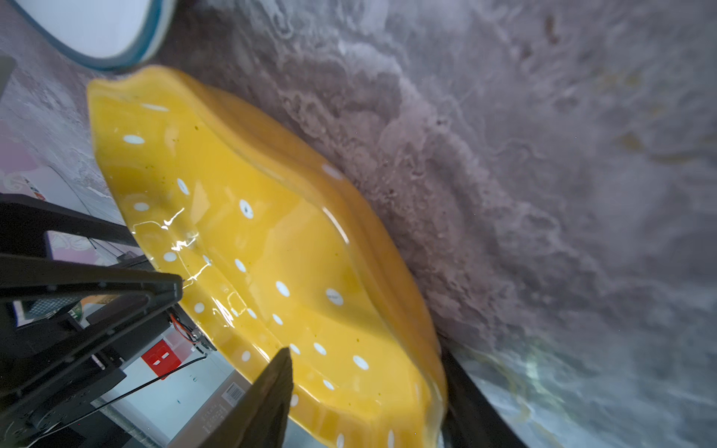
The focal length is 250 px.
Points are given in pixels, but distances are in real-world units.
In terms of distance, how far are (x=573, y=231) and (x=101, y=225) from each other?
0.235m

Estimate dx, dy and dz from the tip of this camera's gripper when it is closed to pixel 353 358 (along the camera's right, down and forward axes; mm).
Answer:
(-3, 11, 24)

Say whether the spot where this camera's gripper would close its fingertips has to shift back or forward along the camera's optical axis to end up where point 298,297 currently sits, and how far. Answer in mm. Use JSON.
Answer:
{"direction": "forward", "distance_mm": 27}

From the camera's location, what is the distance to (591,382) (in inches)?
2.74

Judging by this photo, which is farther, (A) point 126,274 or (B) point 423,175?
(A) point 126,274

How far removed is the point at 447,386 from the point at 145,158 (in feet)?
0.534

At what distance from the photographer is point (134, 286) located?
12.8 centimetres

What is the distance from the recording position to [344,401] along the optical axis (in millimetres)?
144

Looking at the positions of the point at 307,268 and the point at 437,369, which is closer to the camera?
the point at 437,369

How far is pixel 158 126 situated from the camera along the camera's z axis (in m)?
0.105

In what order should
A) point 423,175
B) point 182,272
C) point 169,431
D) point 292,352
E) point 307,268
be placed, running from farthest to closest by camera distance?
point 169,431 > point 182,272 > point 292,352 > point 307,268 > point 423,175

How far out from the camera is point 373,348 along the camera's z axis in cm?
10.6

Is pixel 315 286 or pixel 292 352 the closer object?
pixel 315 286

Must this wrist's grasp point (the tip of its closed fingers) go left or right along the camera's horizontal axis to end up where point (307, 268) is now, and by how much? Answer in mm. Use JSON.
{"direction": "left", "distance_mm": 22}

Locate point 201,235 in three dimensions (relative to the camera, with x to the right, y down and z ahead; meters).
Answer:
(-0.097, 0.009, 0.155)

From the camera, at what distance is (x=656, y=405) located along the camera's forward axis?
0.208 ft

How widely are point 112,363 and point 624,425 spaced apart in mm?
402

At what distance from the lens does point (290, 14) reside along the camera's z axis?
0.064 m

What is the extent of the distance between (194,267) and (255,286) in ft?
0.207

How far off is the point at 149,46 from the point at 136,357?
0.362m

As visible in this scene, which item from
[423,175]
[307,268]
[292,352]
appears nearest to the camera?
[423,175]

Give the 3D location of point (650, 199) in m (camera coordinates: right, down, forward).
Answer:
(0.053, -0.003, 0.046)

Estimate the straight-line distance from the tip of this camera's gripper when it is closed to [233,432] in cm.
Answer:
4.6

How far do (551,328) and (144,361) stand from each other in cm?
89.7

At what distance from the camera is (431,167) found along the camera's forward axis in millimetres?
64

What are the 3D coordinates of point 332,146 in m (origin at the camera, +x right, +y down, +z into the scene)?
(-0.008, -0.021, 0.076)

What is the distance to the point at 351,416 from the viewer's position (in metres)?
0.142
